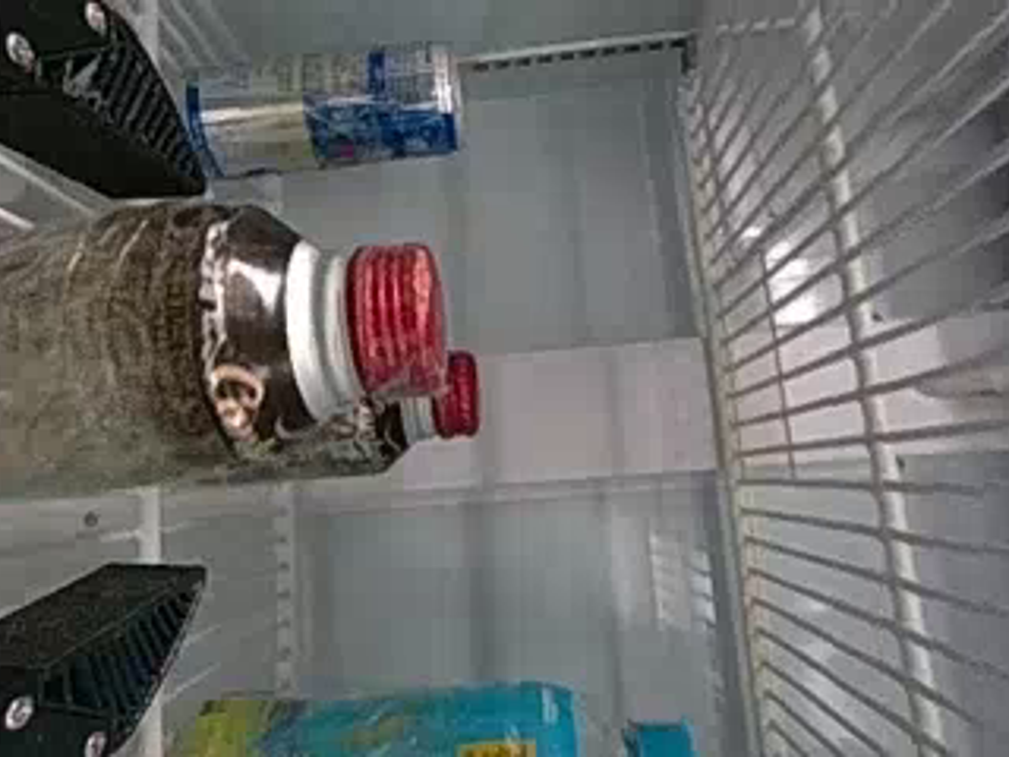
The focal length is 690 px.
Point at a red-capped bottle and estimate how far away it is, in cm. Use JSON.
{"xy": [118, 351], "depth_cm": 14.1}
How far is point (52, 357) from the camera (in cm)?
14.2
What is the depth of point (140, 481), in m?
0.16
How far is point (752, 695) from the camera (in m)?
0.39
